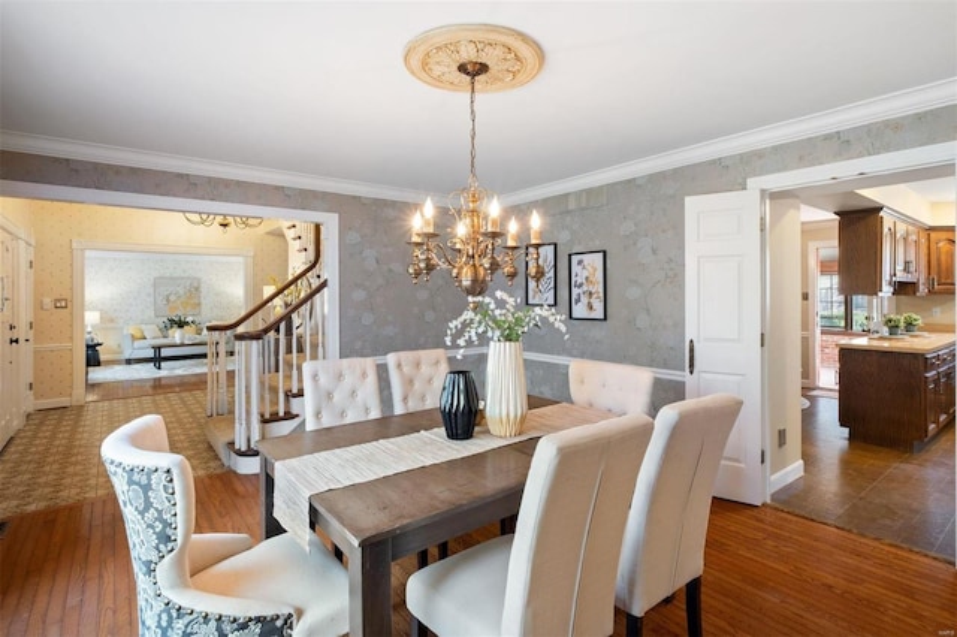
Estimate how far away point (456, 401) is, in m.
2.070
